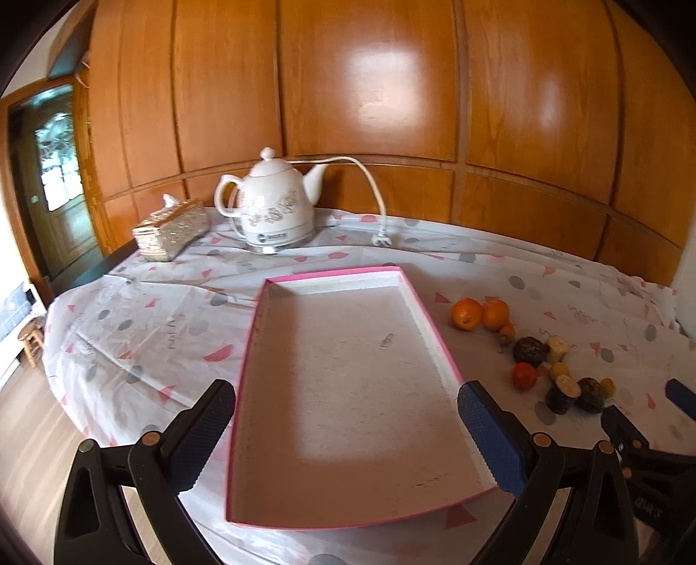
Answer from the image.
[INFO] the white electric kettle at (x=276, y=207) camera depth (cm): 45
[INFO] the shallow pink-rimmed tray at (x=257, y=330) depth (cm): 29
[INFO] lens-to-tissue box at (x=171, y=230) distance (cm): 50
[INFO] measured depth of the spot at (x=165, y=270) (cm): 47
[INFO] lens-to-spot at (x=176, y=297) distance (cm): 38
